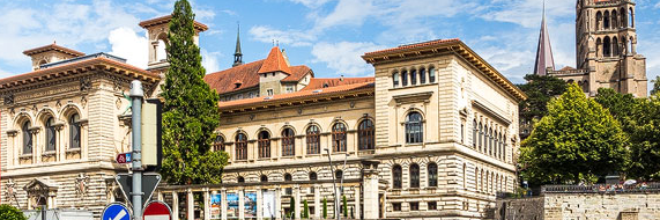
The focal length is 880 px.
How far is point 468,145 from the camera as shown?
6174 centimetres

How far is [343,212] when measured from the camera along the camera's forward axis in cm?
5498

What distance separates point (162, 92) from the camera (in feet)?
195

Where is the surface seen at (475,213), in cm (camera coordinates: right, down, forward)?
(1000, 712, 6105)

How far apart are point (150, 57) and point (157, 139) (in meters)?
64.8

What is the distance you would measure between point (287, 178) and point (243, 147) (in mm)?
5636

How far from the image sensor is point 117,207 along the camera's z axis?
39.0 feet

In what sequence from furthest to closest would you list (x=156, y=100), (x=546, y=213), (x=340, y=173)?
(x=340, y=173)
(x=546, y=213)
(x=156, y=100)

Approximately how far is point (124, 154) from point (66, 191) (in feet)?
190

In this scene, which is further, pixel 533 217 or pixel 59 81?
pixel 59 81

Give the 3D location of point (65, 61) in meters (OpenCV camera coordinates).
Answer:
(-21.33, -3.87, 70.39)

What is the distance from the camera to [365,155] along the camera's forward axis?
63.5 metres

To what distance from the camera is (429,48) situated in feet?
193

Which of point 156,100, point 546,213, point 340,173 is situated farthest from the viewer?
point 340,173

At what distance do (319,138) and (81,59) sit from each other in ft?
65.2

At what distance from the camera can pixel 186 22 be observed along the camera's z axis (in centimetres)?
5967

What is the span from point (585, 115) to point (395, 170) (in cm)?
1528

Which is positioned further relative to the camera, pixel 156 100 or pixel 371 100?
pixel 371 100

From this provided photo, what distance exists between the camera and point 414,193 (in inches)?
2361

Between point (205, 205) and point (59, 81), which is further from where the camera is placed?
point (59, 81)

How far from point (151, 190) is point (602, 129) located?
56898 millimetres

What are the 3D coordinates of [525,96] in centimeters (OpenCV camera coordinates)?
(1730, -117, 7906)

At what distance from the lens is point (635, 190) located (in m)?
53.6
